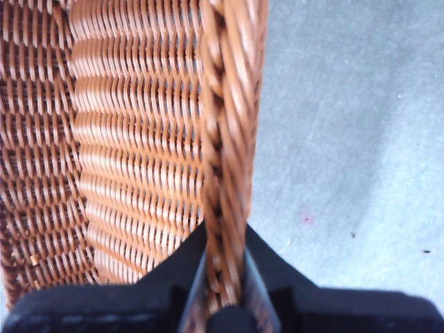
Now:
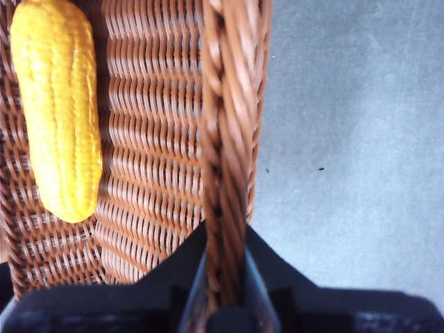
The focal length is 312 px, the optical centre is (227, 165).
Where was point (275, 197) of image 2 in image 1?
[353, 268]
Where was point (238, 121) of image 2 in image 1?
moved
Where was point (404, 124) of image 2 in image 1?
out of view
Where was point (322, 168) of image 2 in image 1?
[425, 250]
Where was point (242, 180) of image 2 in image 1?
moved
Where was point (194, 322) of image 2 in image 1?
on the gripper
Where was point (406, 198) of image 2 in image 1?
out of view
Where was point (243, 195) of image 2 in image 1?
moved
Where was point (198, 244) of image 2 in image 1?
on the gripper
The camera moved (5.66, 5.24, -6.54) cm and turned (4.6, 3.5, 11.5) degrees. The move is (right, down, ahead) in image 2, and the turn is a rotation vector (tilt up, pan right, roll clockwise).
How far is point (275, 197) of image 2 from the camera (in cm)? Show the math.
Match in image 1: (353, 268)
Lens distortion: small
With the camera's turn undone = (353, 268) rotated by (-4.6, -3.5, -11.5) degrees = (355, 268)
Parallax in x = 355 - 275 = 80 px
Pixels from centre = 355 - 227 = 128 px
Depth = (focal length * move right - pixels from centre * move ahead) / parallax = (312 * 5.66 - 128 * (-6.54)) / 80 = (1765.92 - (-837.12)) / 80 = 2603.04 / 80 = 32.5 cm
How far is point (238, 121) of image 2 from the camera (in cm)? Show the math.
Match in image 1: it moved, so can't triangulate
Depth by eye ~ 9.4 cm
